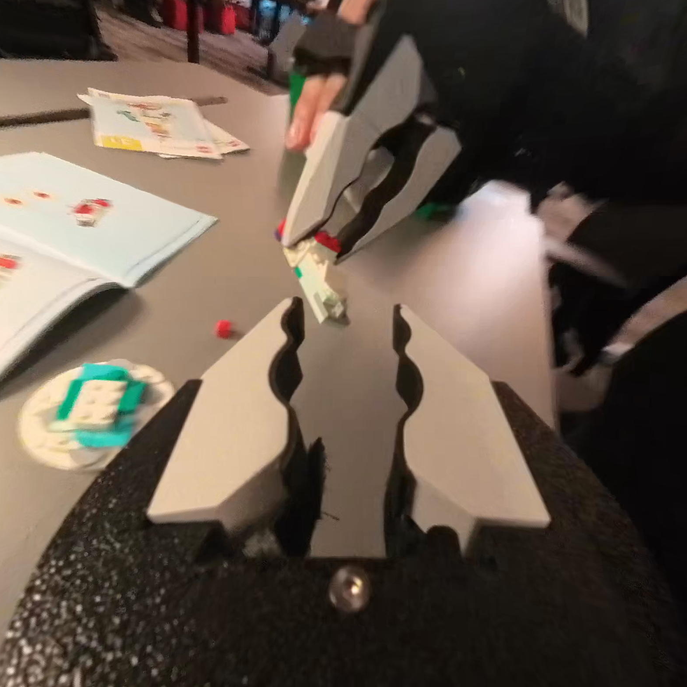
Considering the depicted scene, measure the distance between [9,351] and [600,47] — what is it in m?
0.305

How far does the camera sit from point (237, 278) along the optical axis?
0.295 metres

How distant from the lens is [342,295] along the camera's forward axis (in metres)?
0.169

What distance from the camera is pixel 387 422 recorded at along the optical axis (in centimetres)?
23.8

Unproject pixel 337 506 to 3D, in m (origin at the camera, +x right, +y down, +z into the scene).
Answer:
(-0.002, 0.088, 0.189)

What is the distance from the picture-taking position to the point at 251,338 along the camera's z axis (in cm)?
11.1

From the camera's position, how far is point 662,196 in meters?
0.319

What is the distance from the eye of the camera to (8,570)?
0.135 m

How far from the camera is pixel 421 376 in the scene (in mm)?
95

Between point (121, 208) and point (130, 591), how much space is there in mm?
341

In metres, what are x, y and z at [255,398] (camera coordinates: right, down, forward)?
(-0.021, 0.014, 0.087)

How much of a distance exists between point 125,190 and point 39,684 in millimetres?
382

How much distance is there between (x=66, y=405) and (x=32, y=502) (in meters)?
0.042

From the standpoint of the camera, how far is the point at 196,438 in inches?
3.04

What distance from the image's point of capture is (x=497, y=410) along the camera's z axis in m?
0.084

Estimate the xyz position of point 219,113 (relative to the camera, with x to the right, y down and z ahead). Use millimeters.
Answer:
(-193, -361, 558)

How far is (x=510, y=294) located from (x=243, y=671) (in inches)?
17.47

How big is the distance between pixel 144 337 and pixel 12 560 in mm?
125
